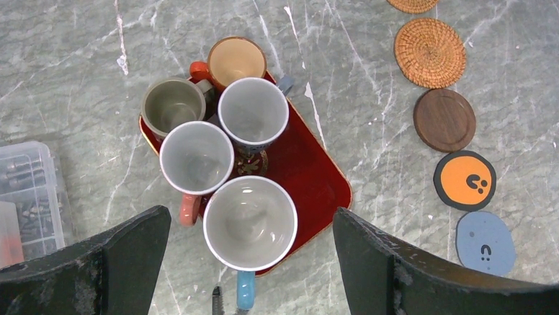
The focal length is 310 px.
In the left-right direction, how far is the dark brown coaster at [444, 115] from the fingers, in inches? right by 9.9
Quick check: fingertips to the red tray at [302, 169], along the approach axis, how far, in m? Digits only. 0.172
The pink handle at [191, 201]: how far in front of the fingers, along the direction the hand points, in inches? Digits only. 3.4
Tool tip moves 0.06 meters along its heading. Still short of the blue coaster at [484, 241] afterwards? yes
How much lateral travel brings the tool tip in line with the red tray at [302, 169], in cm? right by 5.5
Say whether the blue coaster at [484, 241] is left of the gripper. no
